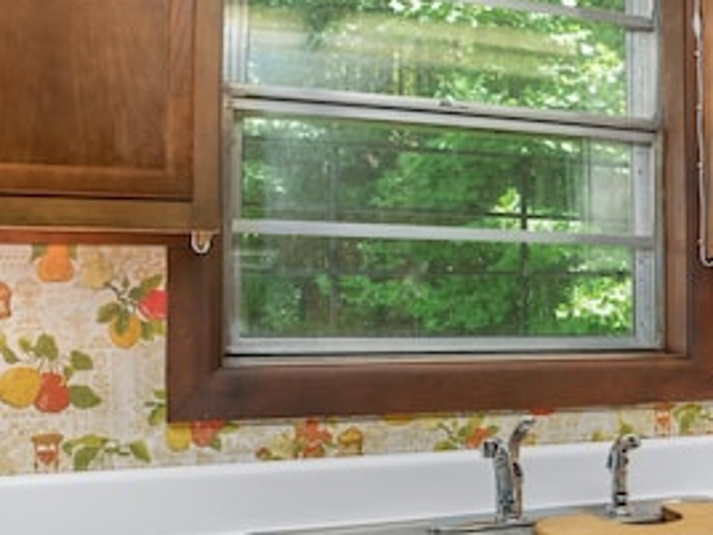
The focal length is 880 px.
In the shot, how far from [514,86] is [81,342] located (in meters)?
0.95

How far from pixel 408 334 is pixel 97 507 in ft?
2.00

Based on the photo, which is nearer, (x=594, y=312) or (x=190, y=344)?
(x=190, y=344)

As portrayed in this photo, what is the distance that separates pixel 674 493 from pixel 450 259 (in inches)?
24.4

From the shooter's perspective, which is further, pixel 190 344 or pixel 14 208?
pixel 190 344

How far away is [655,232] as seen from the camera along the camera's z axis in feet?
5.76

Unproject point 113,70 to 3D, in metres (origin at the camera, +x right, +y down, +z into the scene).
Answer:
(-0.28, -0.23, 1.12)

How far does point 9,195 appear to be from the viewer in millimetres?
1095

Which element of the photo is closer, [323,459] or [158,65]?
[158,65]

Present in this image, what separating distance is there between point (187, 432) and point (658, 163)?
107 centimetres

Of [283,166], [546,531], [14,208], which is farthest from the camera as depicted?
[283,166]

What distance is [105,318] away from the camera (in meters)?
1.44

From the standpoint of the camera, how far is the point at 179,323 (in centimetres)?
144

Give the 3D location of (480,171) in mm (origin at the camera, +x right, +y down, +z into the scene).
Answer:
(248, -187, 1729)

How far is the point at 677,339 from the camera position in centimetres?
168

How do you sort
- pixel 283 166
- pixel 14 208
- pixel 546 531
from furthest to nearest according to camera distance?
pixel 283 166 → pixel 546 531 → pixel 14 208

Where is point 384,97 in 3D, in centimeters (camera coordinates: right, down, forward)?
(6, -31, 168)

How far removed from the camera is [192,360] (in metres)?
1.43

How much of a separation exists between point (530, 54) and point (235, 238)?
71 cm

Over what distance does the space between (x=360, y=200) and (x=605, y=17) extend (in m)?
0.65

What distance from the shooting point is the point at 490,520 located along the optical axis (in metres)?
1.43

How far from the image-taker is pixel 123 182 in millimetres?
1122

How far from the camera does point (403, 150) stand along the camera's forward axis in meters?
1.70
